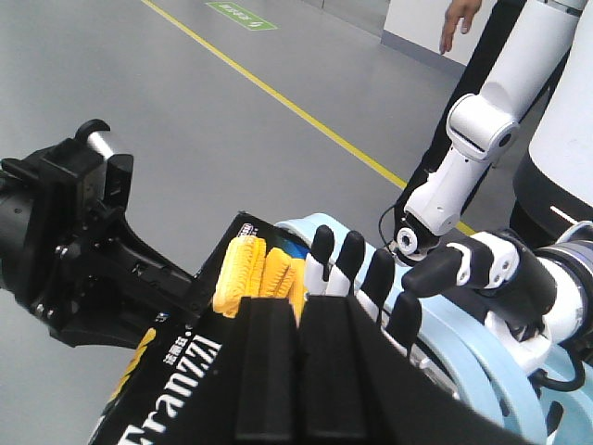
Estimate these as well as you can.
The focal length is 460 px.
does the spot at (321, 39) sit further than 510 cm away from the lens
No.

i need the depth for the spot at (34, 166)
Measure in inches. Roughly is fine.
9 in.

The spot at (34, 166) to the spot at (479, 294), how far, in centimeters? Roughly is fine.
30 cm.

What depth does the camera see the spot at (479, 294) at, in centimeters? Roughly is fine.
35 cm.

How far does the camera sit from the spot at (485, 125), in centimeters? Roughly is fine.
66 cm.

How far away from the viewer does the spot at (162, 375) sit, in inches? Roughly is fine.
10 in.

